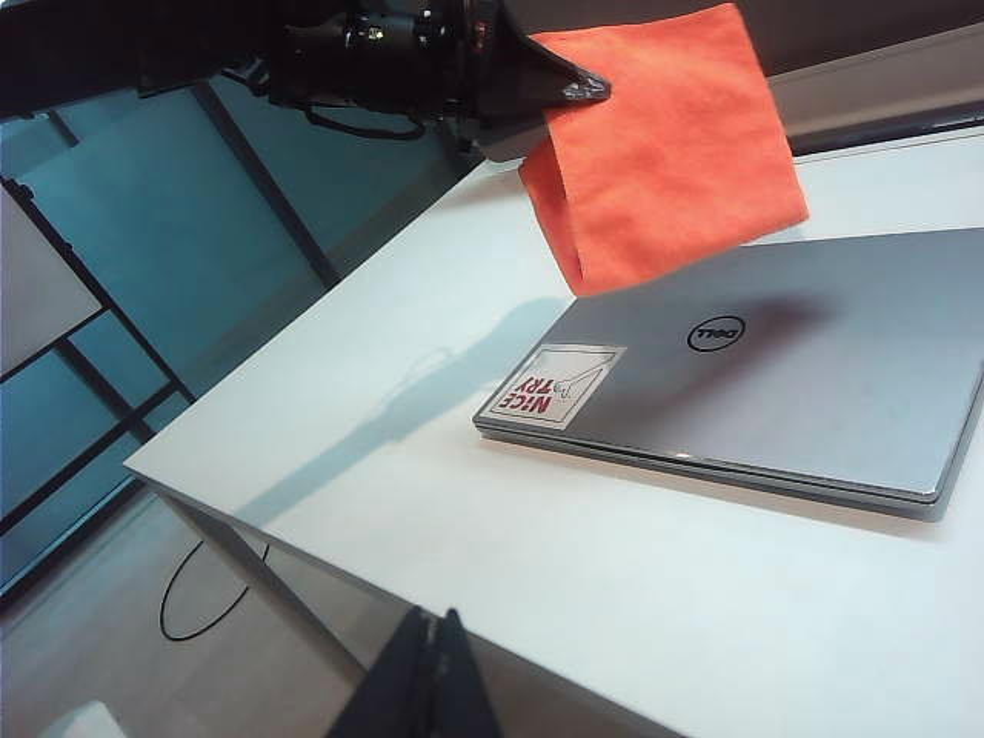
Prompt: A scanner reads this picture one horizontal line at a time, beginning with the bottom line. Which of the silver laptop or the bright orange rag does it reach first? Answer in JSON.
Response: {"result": "the silver laptop"}

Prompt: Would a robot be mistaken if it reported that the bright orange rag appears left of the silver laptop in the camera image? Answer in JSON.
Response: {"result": "no"}

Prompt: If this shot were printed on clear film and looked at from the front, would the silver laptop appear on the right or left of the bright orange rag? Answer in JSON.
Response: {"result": "right"}

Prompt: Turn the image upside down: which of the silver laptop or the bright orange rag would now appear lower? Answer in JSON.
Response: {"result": "the bright orange rag"}

